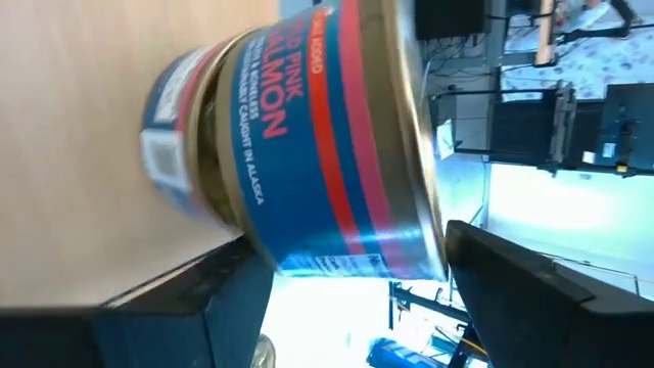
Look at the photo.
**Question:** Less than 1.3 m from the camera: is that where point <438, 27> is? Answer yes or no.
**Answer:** no

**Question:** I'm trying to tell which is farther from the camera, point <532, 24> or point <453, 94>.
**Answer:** Point <453, 94>.

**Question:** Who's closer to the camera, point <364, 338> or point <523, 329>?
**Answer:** Point <523, 329>, I think.

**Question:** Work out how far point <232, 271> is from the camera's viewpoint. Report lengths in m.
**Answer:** Looks like 0.07 m.

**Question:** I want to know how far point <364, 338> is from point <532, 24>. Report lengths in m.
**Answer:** I'd say 2.33 m.

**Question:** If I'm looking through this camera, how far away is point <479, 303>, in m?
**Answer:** 0.09 m from the camera.

